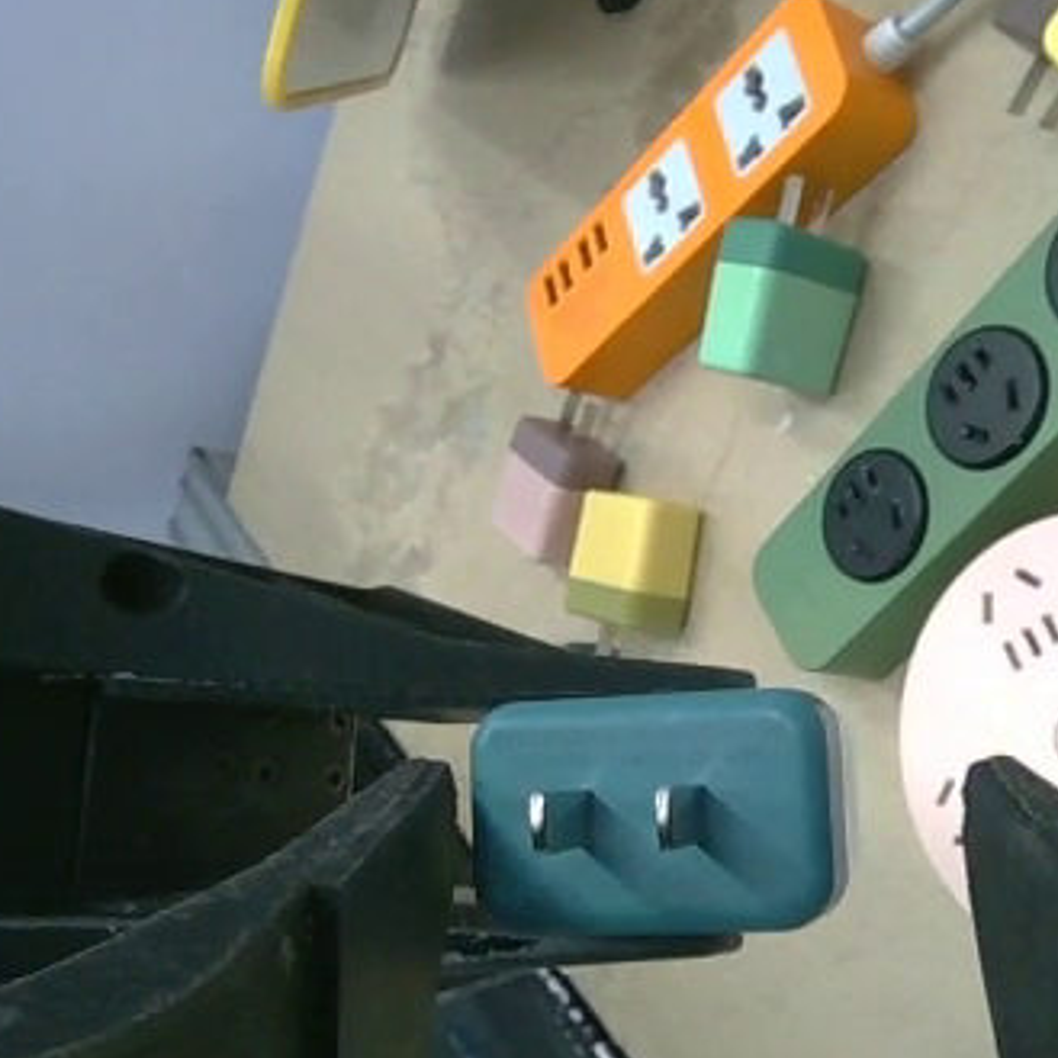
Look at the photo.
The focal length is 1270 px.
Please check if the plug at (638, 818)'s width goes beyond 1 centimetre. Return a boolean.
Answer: true
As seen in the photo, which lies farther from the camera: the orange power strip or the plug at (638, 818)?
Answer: That would be the orange power strip.
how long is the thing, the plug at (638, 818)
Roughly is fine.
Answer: Around 4 centimetres, longest side.
